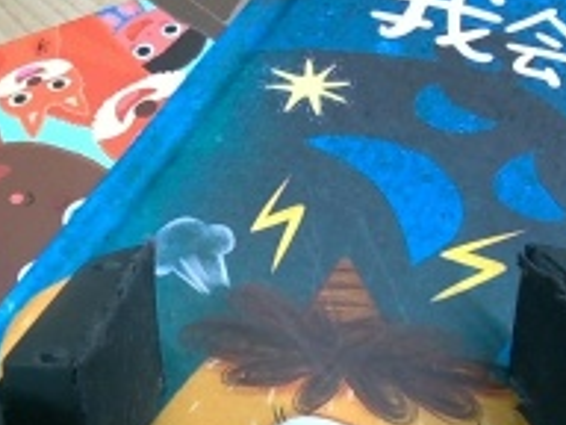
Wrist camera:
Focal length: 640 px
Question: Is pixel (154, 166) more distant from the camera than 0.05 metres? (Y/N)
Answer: Y

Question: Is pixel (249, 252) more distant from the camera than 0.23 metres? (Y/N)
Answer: N

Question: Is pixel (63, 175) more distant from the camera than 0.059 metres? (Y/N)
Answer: Y

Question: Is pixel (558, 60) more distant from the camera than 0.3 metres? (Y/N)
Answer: N

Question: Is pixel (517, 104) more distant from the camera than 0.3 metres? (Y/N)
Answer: N

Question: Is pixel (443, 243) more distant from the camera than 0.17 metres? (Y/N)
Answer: N

